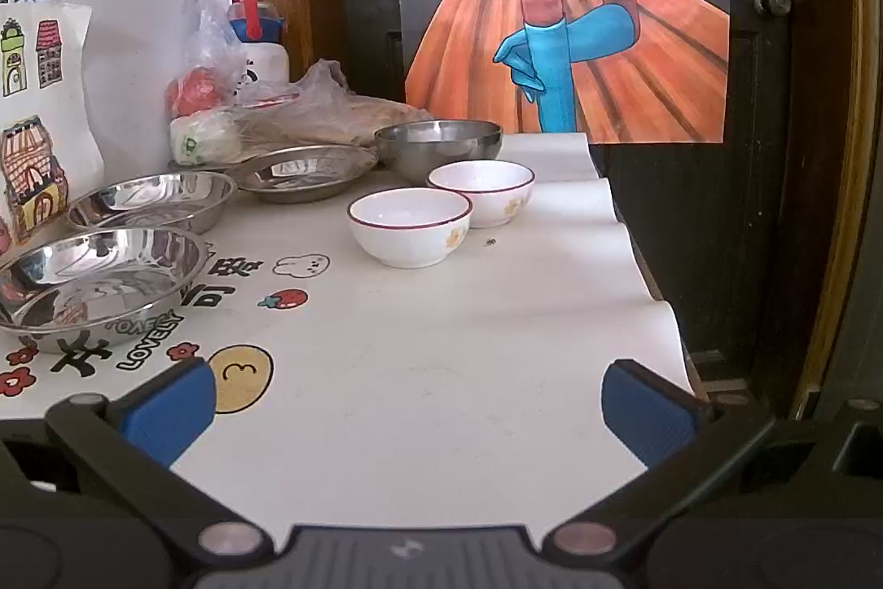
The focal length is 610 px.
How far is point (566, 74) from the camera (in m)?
1.038
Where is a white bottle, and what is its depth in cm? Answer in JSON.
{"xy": [260, 53], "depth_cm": 75.7}
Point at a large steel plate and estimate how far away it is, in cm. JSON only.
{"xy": [93, 285], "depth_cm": 40.4}
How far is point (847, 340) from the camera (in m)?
0.824
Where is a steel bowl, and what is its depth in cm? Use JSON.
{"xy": [439, 145], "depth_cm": 55.6}
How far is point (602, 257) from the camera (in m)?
0.417
